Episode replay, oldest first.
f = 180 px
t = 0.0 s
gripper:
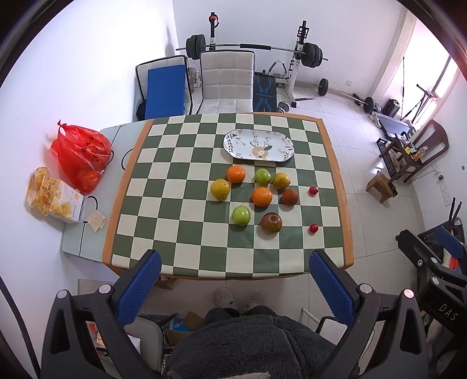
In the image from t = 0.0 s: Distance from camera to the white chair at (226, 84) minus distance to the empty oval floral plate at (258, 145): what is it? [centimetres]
51.1 centimeters
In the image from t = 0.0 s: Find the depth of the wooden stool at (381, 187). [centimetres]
130.8 centimeters
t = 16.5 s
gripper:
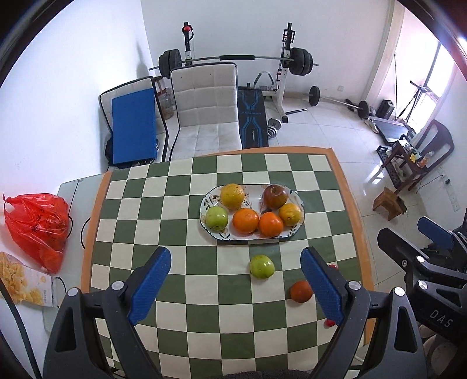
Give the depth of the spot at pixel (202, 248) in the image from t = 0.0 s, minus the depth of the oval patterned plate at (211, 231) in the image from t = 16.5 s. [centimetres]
9.0 centimeters
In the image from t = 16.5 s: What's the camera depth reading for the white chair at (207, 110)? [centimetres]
106.3 centimeters
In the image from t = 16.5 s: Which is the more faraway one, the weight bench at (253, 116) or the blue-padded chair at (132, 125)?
The weight bench
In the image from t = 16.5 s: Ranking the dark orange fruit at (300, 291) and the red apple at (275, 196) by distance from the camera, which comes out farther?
The red apple
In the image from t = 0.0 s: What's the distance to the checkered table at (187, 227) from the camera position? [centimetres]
55.4 centimeters
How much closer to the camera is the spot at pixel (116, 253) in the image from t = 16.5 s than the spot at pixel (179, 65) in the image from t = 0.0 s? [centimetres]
58.0 centimeters
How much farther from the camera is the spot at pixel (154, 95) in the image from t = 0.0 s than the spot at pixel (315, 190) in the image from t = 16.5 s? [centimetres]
53.7 centimeters
